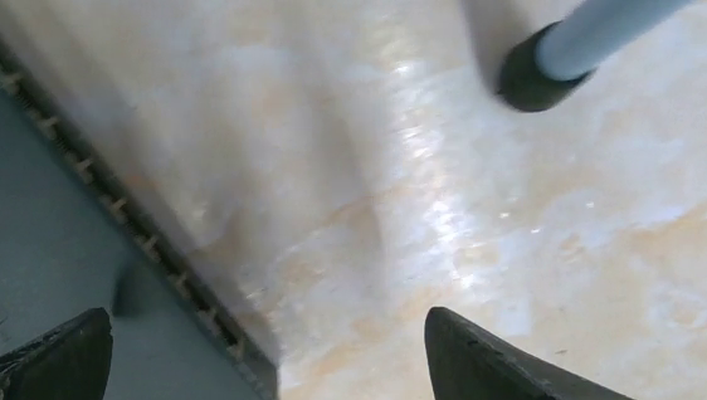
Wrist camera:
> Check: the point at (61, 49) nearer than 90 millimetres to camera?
No.
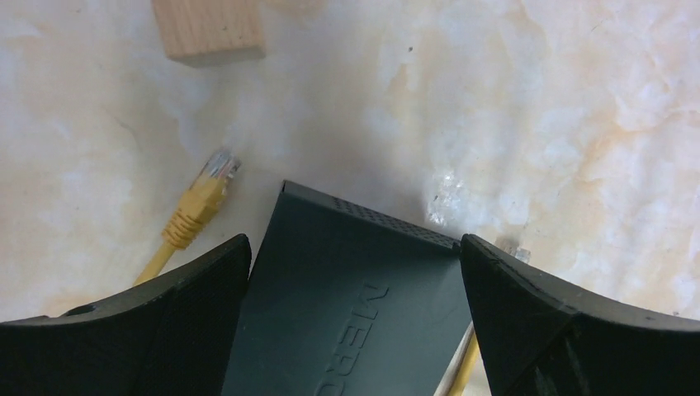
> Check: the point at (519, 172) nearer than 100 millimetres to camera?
No.
